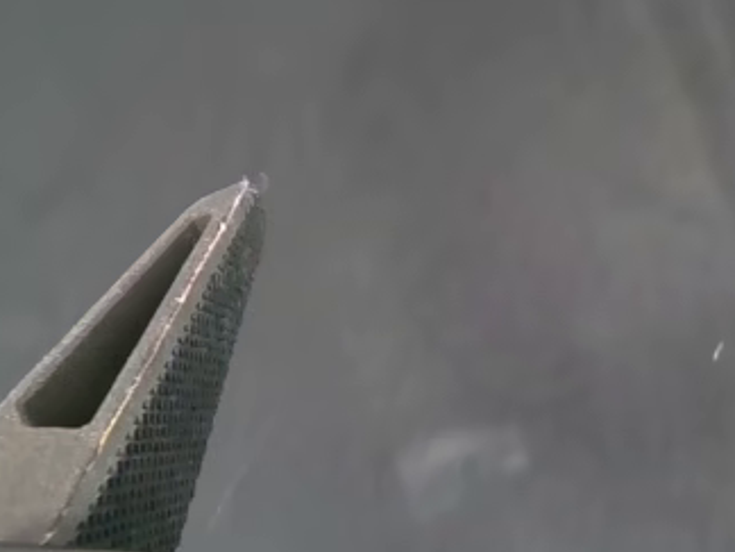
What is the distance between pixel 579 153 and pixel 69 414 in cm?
29.4

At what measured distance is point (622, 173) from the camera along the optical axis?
33.8cm

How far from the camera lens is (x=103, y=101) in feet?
1.101

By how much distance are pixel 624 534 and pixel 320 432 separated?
154 mm

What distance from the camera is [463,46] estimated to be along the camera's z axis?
33.6cm

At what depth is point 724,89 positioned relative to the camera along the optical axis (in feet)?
1.108

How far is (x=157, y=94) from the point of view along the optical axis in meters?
0.336

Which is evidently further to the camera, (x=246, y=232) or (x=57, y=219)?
(x=57, y=219)

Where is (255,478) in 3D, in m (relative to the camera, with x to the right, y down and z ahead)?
(-0.049, 0.091, 0.338)

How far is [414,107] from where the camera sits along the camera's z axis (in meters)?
0.337

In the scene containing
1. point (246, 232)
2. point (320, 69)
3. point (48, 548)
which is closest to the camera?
point (48, 548)

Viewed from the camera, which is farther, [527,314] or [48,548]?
[527,314]

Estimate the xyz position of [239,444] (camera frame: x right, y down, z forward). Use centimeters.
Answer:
(-5.6, 7.6, 33.8)

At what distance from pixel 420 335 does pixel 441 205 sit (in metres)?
0.060

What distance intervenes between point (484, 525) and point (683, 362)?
0.124m

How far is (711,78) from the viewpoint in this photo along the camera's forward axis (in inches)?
13.29

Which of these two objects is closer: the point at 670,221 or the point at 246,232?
the point at 246,232

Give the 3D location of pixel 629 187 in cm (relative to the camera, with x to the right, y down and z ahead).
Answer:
(12.5, -4.2, 33.8)

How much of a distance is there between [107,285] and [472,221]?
164 millimetres

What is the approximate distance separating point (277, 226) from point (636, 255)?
168 millimetres

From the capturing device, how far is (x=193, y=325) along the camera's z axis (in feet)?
0.326

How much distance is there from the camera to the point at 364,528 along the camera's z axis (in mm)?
338

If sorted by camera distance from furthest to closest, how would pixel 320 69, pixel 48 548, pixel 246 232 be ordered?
pixel 320 69 > pixel 246 232 > pixel 48 548
